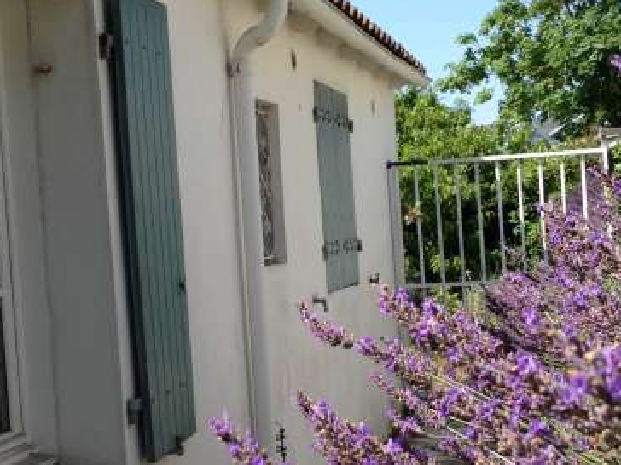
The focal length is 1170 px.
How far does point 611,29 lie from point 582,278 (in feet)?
96.3

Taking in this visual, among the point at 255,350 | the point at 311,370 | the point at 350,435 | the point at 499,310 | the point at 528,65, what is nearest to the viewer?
the point at 350,435

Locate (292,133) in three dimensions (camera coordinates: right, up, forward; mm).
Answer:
(-98, 546, 6458)

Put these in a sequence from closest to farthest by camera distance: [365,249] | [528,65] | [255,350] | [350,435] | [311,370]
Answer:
[350,435] → [255,350] → [311,370] → [365,249] → [528,65]

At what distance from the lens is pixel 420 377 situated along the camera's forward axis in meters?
2.16

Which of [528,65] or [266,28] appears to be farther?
[528,65]

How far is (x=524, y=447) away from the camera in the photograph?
152 centimetres

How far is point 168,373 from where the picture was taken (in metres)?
4.06

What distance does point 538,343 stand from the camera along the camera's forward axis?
2861 millimetres

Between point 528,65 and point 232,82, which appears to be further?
point 528,65

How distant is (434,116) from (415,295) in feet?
36.2

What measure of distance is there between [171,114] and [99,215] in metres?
0.71

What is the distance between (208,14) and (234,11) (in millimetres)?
406

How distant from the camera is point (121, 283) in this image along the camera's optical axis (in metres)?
3.81

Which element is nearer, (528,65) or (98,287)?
(98,287)

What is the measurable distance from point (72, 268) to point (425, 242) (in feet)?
27.8

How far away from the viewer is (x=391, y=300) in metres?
2.07

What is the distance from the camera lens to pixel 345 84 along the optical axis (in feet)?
27.3

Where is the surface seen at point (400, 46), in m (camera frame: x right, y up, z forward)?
(0.69, 1.44, 9.03)

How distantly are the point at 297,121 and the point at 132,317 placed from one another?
295cm

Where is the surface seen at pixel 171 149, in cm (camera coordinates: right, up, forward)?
(-51, 31, 429)

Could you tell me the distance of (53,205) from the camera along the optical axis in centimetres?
383

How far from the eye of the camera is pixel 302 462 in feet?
19.7
